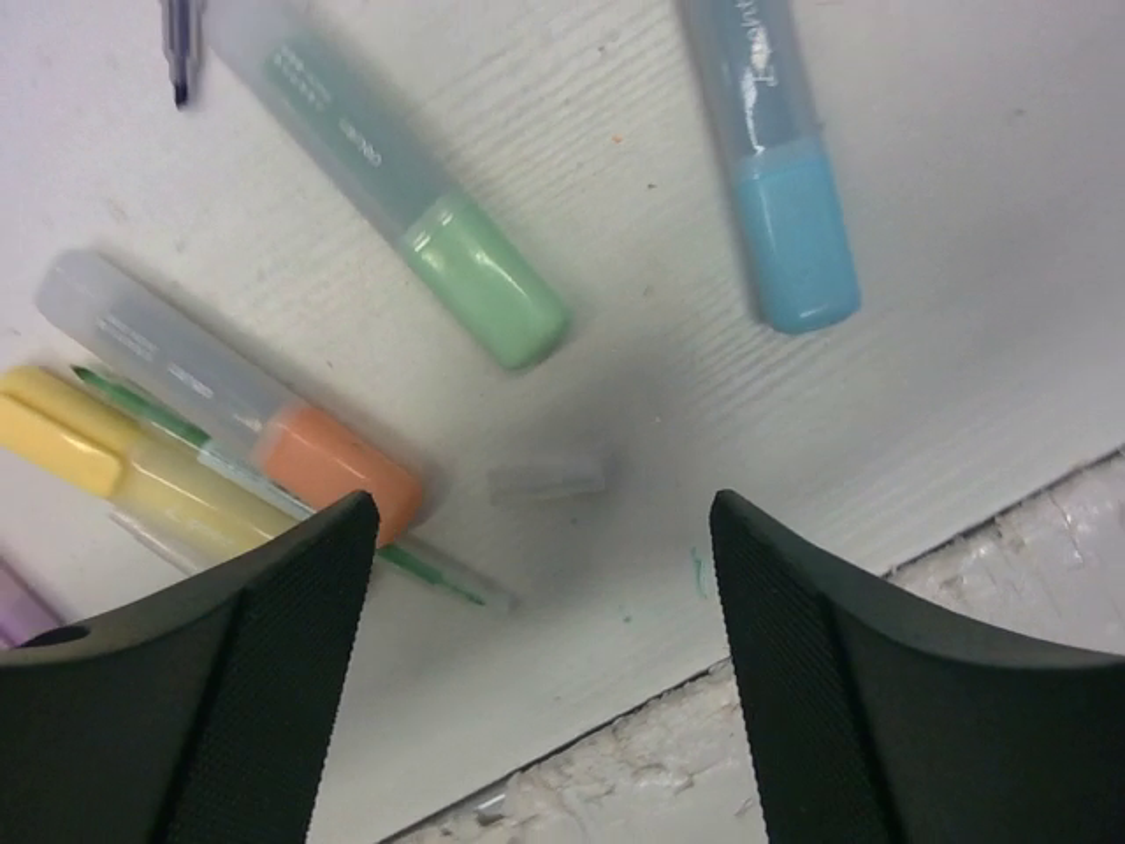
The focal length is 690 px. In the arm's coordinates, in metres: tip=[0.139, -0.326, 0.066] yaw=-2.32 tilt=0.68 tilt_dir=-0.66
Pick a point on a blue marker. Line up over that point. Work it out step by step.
Blue marker: pixel (744, 39)
Going straight down, the gripper lands at: (556, 479)
Gap right in the picture ≈ 0.046 m
Gap up in the picture ≈ 0.114 m
Picture right, in the arm's axes = (cos(yaw), sin(yaw)) = (cos(-2.32), sin(-2.32)) = (-0.681, -0.732)
Picture up, in the arm's axes = (-sin(yaw), cos(yaw)) = (0.732, -0.681)
Move = gap right · picture right + gap up · picture up = 0.046 · (-0.681, -0.732) + 0.114 · (0.732, -0.681) = (0.052, -0.111) m
Goal = tip + move = (0.139, -0.326) + (0.052, -0.111) = (0.191, -0.437) m
Length of the move = √(0.052² + (-0.111)²) = 0.123 m
Lined up before the move (within 0.02 m)? 0.123 ≥ 0.02, so no
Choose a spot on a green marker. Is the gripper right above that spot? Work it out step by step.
Green marker: pixel (419, 561)
Going straight down, the gripper lands at: (556, 479)
Gap right in the picture ≈ -0.042 m
Gap up in the picture ≈ -0.027 m
Picture right, in the arm's axes = (cos(yaw), sin(yaw)) = (cos(-2.32), sin(-2.32)) = (-0.681, -0.732)
Picture up, in the arm's axes = (-sin(yaw), cos(yaw)) = (0.732, -0.681)
Move = gap right · picture right + gap up · picture up = -0.042 · (-0.681, -0.732) + (-0.027) · (0.732, -0.681) = (0.009, 0.049) m
Goal = tip + move = (0.139, -0.326) + (0.009, 0.049) = (0.148, -0.277) m
Length of the move = √(0.009² + 0.049²) = 0.050 m
Lined up (within 0.02 m)? 0.050 ≥ 0.02, so no
